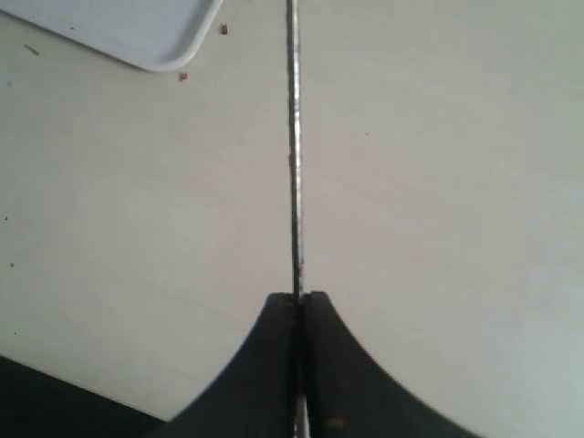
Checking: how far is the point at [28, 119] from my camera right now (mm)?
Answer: 347 mm.
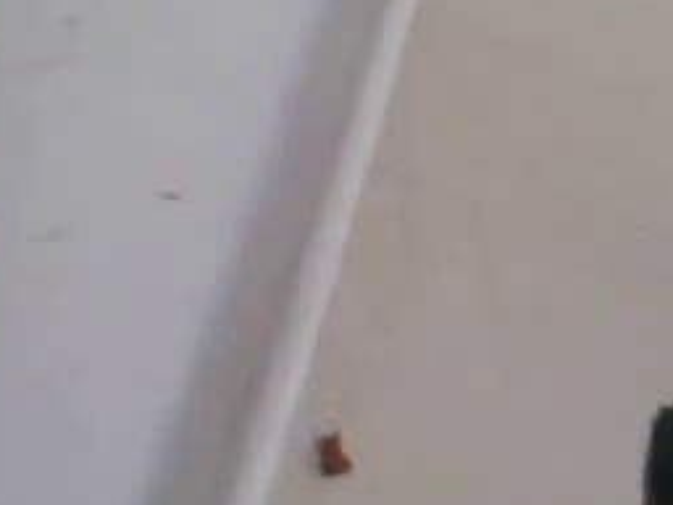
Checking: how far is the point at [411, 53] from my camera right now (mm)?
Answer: 292 mm.
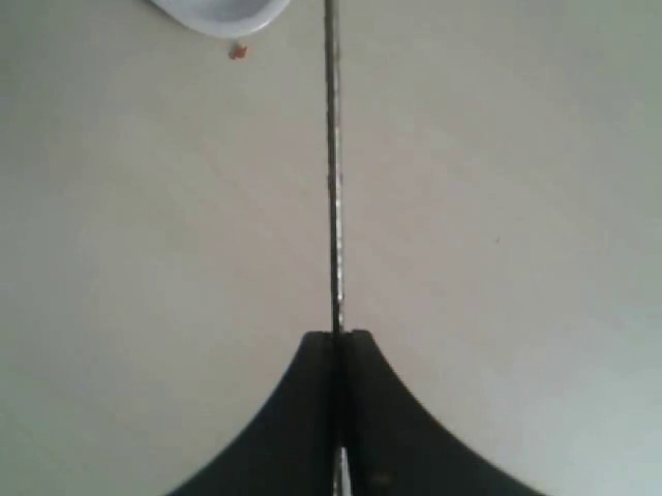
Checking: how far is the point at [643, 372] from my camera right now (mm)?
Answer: 267 mm.
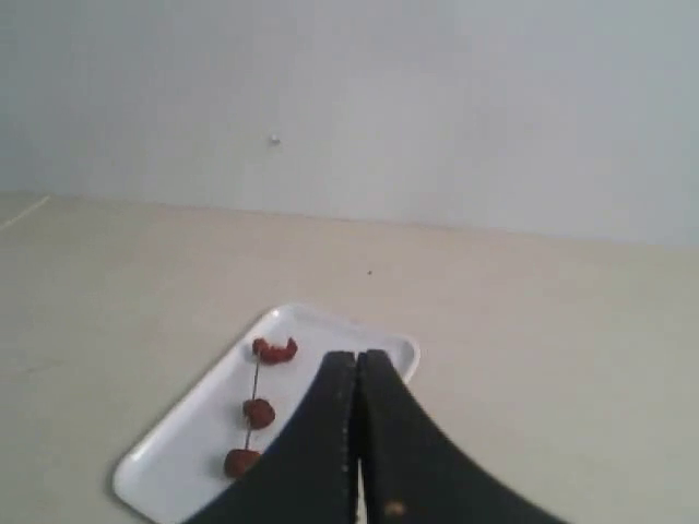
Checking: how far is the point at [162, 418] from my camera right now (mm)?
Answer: 526 mm.
